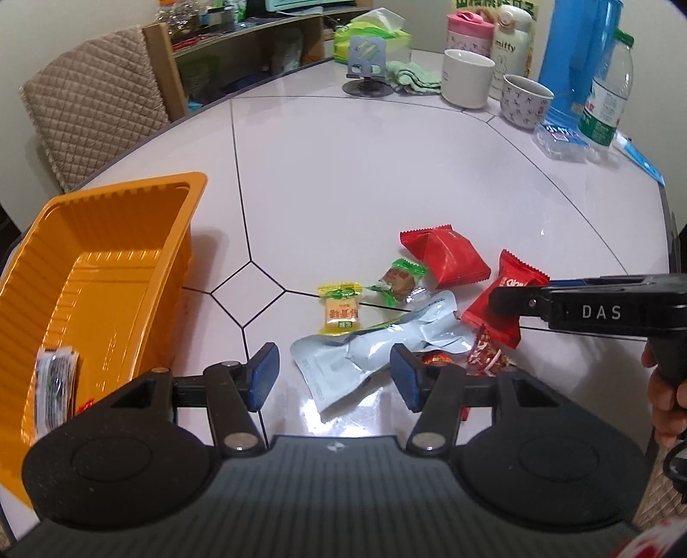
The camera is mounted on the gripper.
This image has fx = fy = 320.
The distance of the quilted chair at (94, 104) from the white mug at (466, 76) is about 39.0 inches.
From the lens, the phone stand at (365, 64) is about 16.7 inches away.
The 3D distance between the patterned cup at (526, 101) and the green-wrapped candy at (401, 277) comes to 14.5 inches.
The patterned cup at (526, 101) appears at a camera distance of 14.1 inches.
